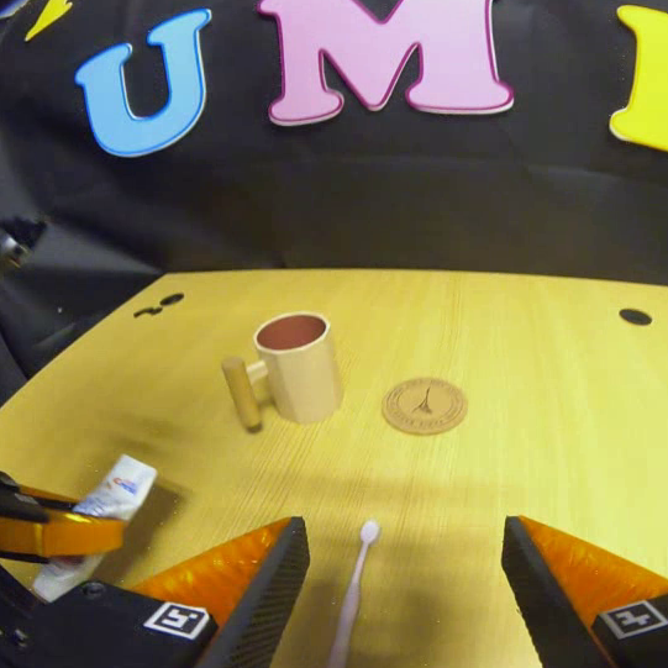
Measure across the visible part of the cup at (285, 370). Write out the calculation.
Physical size ≈ 10.7 cm
Edge pixels: (226, 382), (336, 360)
Size in the image = √((336 − 226)² + (382 − 360)²) = 112 px
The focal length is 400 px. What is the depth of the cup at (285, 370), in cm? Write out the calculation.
Distance = focal length × physical size ÷ size in the image = 400 × 10.7 ÷ 112 = 38.2 cm
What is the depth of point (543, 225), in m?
0.601
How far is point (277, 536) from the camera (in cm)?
12.4
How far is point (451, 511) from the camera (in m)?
0.286
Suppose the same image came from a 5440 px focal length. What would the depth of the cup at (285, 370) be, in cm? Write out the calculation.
Distance = focal length × physical size ÷ size in the image = 5440 × 10.7 ÷ 112 = 519.7 cm
